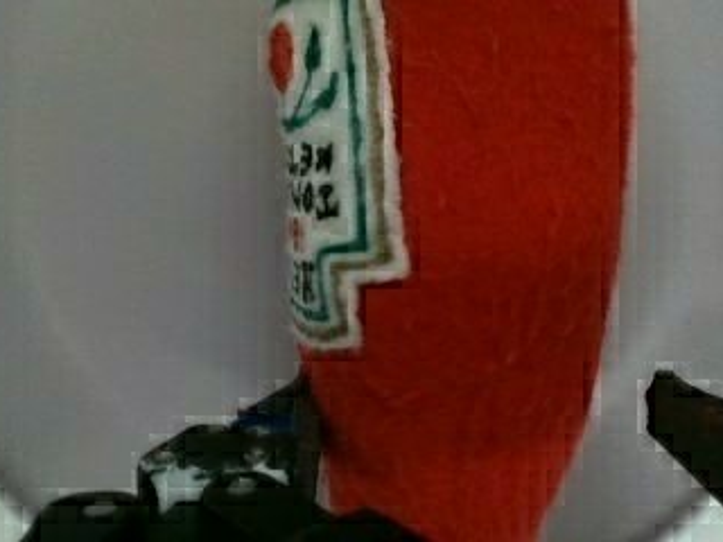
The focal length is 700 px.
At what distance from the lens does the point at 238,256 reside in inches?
7.08

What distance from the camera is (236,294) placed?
18.1 centimetres

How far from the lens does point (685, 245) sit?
0.611ft

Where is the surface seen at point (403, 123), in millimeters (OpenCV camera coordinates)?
(8, -27, 126)

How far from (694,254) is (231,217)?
12.2cm

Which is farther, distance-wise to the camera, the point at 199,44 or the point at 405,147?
the point at 199,44

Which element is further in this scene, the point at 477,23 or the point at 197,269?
the point at 197,269

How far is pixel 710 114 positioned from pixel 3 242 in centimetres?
18.4

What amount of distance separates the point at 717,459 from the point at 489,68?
90 mm

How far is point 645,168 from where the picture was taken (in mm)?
185

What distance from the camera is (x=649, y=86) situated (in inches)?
7.16

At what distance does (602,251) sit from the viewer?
142 millimetres

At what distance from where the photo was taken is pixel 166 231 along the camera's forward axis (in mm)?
178

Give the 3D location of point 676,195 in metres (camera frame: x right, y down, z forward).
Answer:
(0.083, -0.020, 0.185)

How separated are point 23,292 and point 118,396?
3.6 centimetres

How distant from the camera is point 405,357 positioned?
5.45 inches

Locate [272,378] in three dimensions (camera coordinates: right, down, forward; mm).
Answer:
(-23, 28, 181)

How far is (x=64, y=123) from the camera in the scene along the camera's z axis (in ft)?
0.570

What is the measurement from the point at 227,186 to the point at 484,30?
0.080 metres

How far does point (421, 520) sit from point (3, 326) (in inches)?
4.49
